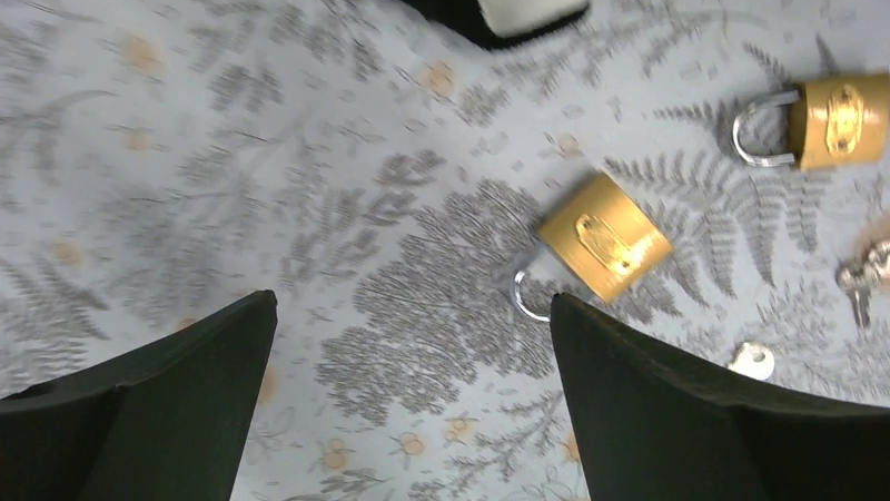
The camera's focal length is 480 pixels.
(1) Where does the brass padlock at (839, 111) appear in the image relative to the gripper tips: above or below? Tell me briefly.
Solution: In the image, the brass padlock at (839, 111) is above the gripper tips.
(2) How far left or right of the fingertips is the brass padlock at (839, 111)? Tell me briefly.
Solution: Roughly 172 mm right.
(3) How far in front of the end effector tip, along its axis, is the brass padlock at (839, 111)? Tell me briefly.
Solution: 81 mm more.
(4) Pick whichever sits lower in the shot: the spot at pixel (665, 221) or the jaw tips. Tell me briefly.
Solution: The jaw tips are lower in the shot.
